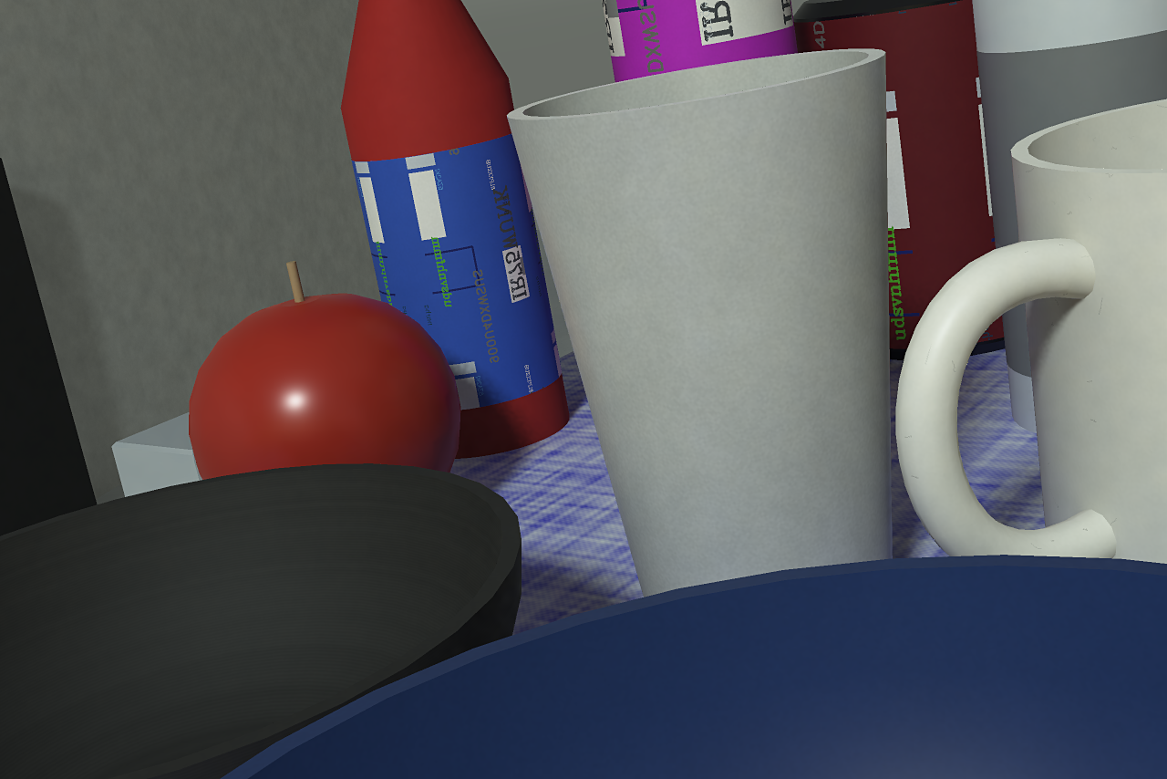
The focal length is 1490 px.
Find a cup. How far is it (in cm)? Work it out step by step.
Location: (728, 305)
Edges: (572, 347), (888, 298)
Apparent size = √((888 − 572)² + (347 − 298)²) = 320 px
Physical size ≈ 5.9 cm
Distance from the camera = focal length × physical size ÷ apparent size = 1490 × 5.9 ÷ 320 = 27.5 cm
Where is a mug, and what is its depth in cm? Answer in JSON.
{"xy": [1070, 346], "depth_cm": 25.6}
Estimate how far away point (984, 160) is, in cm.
43.4
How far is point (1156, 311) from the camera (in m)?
0.238
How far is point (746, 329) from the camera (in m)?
0.259
